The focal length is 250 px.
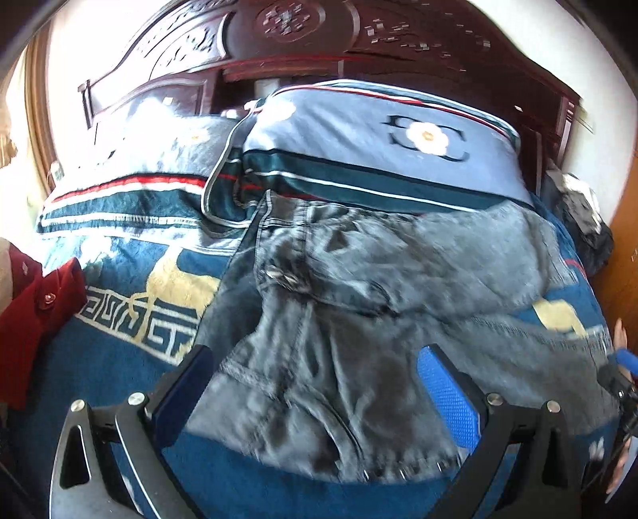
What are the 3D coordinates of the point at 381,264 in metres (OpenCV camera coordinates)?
(0.073, -0.011, 0.262)

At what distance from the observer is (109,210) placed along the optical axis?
0.342 meters

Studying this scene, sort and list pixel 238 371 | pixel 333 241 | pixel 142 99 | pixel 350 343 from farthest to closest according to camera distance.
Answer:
pixel 142 99 > pixel 333 241 > pixel 350 343 > pixel 238 371

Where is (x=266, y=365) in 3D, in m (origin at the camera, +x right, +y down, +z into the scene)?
(-0.041, 0.076, 0.193)

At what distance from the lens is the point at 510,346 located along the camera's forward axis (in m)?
0.223

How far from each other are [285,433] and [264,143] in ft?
1.385

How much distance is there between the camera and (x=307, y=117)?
1.306 ft

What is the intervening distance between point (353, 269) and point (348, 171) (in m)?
0.216

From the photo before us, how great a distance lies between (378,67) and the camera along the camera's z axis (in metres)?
0.462

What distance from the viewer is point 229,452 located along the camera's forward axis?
0.504 feet

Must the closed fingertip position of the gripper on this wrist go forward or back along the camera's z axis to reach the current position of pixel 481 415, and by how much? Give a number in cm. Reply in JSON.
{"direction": "back", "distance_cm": 7.7}

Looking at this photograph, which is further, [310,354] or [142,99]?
[142,99]

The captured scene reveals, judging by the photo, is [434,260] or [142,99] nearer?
[434,260]

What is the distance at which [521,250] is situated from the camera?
0.285 metres

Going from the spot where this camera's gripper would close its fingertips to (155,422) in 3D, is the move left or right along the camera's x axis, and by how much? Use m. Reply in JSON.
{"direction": "left", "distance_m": 0.049}

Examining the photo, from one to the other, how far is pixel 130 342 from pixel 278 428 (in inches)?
7.58

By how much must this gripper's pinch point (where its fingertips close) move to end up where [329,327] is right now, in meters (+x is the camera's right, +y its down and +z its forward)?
(0.014, 0.015, 0.095)

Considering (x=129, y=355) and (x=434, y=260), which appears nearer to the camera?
(x=129, y=355)

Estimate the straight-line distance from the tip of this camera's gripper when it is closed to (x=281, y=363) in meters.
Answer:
0.082

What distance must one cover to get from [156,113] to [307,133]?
2.021ft

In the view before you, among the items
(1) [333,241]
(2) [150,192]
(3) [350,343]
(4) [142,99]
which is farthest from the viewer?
(4) [142,99]

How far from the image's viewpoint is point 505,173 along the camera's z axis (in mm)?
358

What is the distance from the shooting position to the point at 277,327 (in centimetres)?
21.6

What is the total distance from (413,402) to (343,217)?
0.824ft

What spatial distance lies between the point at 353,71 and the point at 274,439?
744mm

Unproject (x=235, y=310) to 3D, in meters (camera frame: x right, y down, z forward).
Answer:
(-0.084, 0.038, 0.247)

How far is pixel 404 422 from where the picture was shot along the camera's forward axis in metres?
0.170
